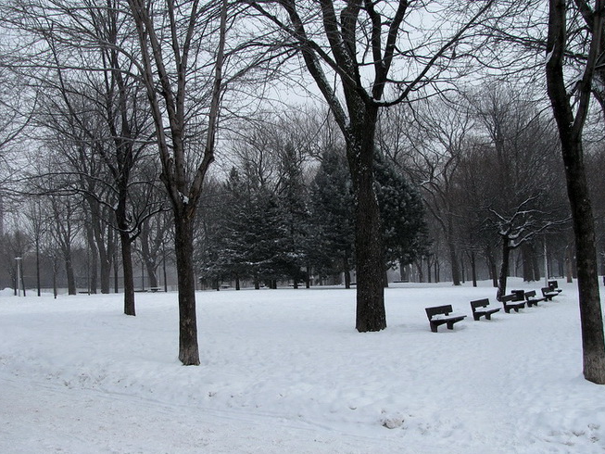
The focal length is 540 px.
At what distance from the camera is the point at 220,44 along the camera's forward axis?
9420 millimetres

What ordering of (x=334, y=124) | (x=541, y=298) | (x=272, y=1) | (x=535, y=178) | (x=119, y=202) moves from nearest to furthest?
(x=272, y=1), (x=119, y=202), (x=541, y=298), (x=535, y=178), (x=334, y=124)

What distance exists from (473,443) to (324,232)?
3069 cm

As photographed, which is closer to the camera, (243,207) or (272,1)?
(272,1)

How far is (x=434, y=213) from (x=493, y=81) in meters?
30.3

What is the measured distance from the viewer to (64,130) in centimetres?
1505

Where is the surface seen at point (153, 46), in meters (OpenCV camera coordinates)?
(-2.53, -3.06, 9.05)

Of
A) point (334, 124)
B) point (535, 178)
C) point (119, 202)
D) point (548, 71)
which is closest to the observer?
point (548, 71)

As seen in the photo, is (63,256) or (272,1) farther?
(63,256)

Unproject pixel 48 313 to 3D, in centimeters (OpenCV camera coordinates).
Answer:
(-801, 273, 1676)

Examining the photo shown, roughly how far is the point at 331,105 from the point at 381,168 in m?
22.6

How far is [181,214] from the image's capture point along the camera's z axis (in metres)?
9.36

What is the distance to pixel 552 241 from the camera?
36.1 m

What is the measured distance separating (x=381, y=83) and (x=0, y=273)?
6966 cm

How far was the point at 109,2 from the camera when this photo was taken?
41.1 feet

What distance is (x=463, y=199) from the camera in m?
36.3

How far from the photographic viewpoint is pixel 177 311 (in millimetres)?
17761

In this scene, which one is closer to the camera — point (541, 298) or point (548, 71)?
point (548, 71)

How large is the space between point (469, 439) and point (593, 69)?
4792mm

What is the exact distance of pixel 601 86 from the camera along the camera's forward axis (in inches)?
502

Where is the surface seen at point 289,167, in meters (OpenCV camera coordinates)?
(-0.95, -4.38, 39.33)

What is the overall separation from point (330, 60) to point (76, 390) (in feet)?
26.3

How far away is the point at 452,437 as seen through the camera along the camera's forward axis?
587 cm
